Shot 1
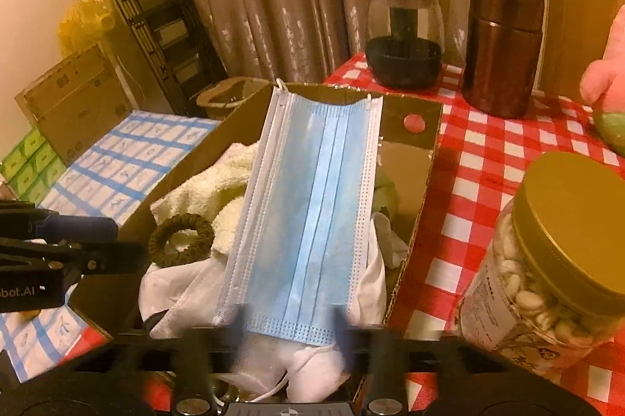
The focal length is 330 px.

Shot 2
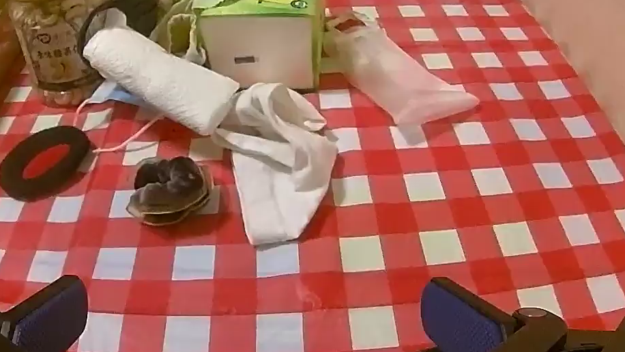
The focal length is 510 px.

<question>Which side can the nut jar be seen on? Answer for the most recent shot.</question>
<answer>left</answer>
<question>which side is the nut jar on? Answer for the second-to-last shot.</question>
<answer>right</answer>
